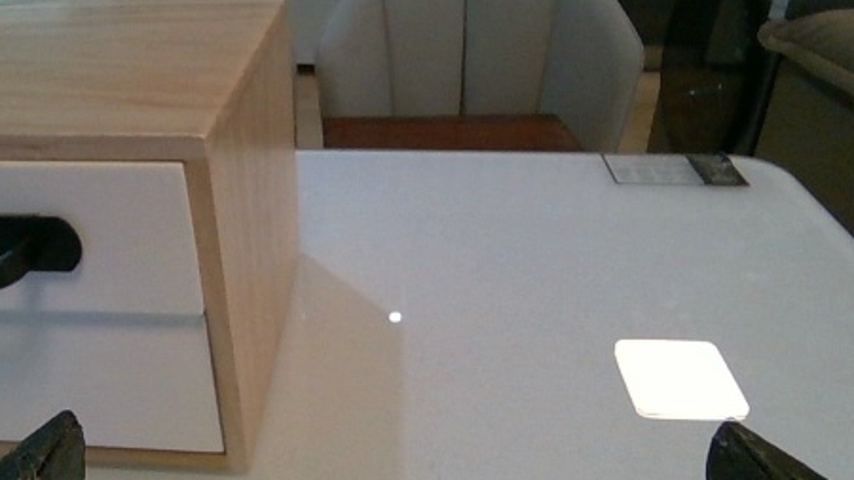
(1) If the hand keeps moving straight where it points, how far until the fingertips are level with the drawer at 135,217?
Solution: 24 cm.
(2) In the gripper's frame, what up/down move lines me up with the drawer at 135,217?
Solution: Down by 8 cm.
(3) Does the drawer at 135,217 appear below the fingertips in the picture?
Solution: No.
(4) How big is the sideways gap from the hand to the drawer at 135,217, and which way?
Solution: Left by 10 cm.
